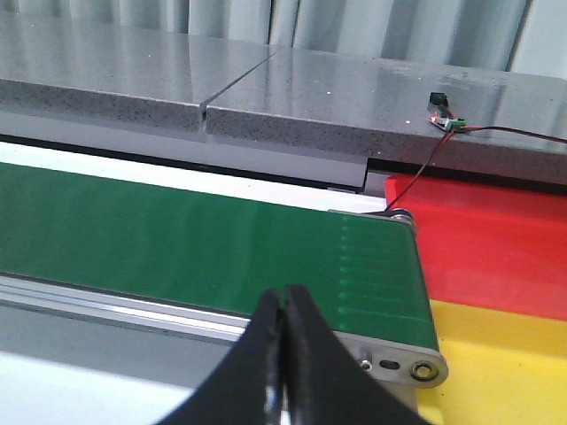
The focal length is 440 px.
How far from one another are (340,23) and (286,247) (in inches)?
38.47

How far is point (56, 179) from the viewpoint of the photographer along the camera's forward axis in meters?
0.41

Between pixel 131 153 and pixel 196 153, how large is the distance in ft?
0.33

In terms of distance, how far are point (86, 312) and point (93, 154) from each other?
41.7 centimetres

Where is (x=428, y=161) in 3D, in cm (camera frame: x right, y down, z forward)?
(18.3, -5.0, 54.3)

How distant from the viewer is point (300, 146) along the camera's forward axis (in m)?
0.57

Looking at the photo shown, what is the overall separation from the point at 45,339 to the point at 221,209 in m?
0.17

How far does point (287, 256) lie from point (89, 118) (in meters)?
0.42

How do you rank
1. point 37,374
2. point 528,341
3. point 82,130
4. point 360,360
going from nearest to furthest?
point 360,360 < point 37,374 < point 528,341 < point 82,130

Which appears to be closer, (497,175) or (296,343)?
(296,343)

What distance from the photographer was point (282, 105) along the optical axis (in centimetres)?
60.1

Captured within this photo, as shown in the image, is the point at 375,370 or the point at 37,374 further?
the point at 37,374

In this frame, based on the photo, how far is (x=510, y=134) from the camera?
561mm

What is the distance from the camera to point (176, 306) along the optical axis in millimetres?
270

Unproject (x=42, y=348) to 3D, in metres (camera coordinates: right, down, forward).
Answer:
(-0.173, 0.106, 0.319)

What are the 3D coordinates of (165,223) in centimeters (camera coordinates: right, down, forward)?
(-9.3, 1.7, 35.2)

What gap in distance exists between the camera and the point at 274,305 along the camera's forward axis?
0.10 metres

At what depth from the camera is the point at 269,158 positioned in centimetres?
60.1

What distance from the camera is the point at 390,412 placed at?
6.3 cm

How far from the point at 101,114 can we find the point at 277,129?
24.5cm

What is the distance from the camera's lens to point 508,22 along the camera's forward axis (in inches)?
43.11

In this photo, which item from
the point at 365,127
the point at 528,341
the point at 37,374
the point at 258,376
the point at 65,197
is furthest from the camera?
the point at 365,127

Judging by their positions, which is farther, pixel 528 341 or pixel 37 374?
pixel 528 341
